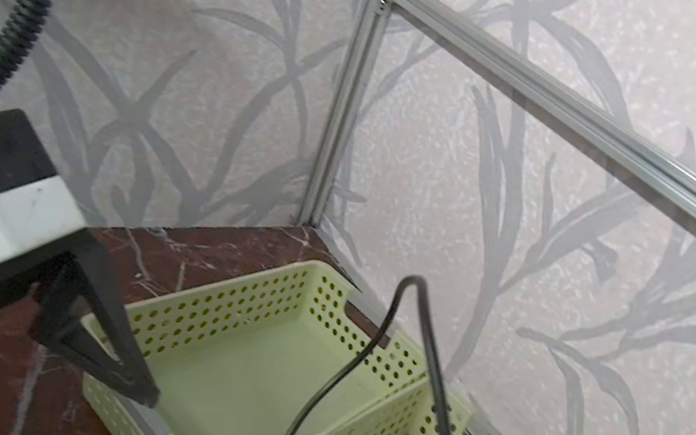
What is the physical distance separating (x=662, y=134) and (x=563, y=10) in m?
0.189

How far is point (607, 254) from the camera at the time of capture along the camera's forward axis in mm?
580

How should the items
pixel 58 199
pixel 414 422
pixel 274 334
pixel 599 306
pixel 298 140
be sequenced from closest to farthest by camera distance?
pixel 58 199 → pixel 599 306 → pixel 414 422 → pixel 274 334 → pixel 298 140

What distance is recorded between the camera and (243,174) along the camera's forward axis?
95.1 cm

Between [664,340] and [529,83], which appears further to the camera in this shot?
[529,83]

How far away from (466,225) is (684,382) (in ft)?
1.109

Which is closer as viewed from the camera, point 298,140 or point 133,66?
point 133,66

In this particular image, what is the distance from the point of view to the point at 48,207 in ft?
0.783

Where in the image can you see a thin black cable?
(439,415)

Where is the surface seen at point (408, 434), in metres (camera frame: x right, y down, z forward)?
(0.074, 0.237, 0.646)

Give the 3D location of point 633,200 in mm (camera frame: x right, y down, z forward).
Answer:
(306, -18, 555)

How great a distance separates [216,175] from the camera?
0.931m

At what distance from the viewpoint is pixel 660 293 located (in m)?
0.530

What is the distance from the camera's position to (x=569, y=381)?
618mm

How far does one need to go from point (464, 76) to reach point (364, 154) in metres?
0.233

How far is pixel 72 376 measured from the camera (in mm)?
610

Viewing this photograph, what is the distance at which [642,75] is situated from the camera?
1.799 feet

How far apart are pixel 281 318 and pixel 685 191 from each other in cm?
49.9
